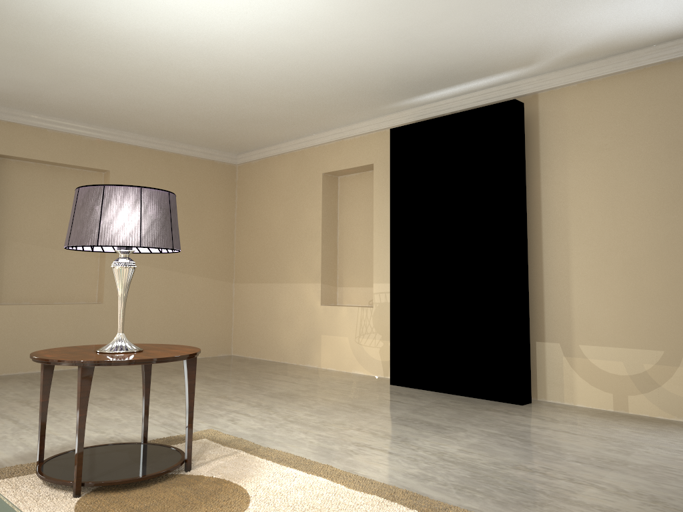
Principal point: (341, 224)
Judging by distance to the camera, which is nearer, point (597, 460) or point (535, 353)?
point (597, 460)

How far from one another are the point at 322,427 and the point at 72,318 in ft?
11.0

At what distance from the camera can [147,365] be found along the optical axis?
9.11 feet

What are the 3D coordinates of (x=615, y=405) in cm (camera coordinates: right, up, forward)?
(178, -117, 384)

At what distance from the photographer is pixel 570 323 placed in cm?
409

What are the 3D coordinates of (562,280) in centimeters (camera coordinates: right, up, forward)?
(156, -39, 415)

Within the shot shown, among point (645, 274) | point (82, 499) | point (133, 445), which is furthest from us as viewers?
point (645, 274)

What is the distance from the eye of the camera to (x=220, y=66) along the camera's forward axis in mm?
4260

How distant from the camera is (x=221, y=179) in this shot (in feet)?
22.7

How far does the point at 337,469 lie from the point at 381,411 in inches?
50.7

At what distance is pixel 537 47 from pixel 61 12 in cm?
295

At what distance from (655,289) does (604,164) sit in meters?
0.89

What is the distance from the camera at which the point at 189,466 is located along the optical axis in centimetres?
247

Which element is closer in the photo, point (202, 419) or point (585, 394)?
point (202, 419)

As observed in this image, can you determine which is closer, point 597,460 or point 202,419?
point 597,460

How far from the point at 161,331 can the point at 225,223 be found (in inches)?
56.8

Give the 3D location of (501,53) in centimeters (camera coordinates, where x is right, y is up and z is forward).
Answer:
(108, 115, 397)

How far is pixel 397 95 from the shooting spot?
4.86 meters

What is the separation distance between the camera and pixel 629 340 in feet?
12.5

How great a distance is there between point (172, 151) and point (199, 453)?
14.2 ft

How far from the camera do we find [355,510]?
2.06 meters

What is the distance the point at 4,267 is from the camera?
536 centimetres

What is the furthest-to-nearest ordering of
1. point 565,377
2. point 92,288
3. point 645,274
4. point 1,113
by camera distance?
point 92,288 > point 1,113 > point 565,377 > point 645,274
